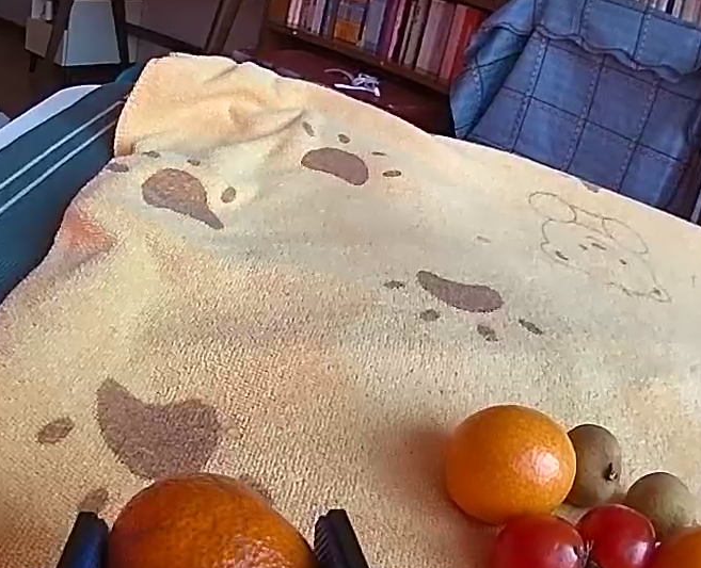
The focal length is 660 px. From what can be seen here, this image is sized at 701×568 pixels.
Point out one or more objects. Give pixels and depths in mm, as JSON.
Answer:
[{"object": "yellow paw-print blanket", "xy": [325, 320], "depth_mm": 254}]

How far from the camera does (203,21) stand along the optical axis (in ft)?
8.478

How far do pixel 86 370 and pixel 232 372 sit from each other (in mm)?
50

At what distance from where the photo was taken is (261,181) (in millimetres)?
368

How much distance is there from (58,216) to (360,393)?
0.181m

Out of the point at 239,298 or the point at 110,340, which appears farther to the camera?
the point at 239,298

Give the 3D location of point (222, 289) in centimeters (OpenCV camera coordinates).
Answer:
(-5.0, 0.2, 25.6)

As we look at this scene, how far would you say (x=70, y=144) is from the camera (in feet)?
1.243

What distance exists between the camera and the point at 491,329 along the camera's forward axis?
0.912ft

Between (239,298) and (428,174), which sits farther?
(428,174)

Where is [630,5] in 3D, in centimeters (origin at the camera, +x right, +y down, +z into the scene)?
(59.8, -57.5, 118.8)

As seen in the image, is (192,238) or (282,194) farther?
(282,194)

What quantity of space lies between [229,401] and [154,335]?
3.8 centimetres

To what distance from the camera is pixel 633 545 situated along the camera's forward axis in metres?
0.180

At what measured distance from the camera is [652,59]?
116.1 cm

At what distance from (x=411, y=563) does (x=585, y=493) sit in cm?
7.0

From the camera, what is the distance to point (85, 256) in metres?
0.239

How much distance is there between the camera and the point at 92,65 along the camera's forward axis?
2875 millimetres
